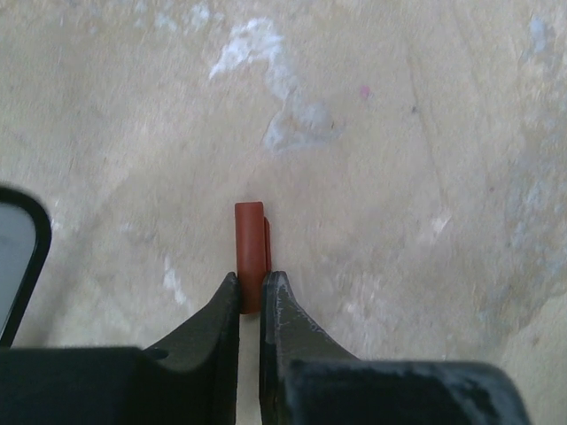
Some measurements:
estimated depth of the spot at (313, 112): 0.157 metres
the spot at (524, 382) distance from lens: 0.165 metres
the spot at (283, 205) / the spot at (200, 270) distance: 0.042 metres
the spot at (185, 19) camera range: 0.152 metres
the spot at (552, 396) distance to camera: 0.166 metres
